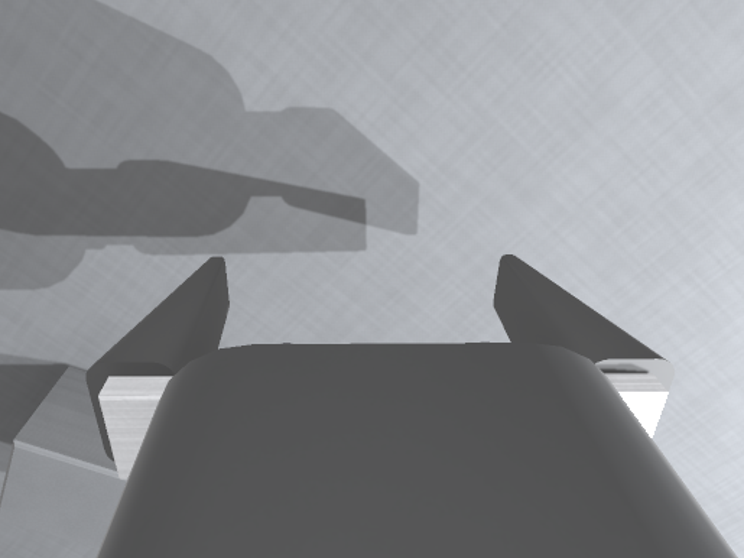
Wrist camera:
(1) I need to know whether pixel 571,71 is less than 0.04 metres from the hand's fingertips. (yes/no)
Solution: No.
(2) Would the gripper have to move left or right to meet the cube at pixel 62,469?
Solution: Left.
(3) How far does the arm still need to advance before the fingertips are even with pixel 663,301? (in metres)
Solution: 0.029 metres.
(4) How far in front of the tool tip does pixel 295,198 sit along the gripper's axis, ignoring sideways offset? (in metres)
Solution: 0.033 metres.
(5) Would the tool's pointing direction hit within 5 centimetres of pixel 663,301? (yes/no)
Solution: No.
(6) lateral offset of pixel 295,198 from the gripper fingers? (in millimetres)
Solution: Left: 21 millimetres.
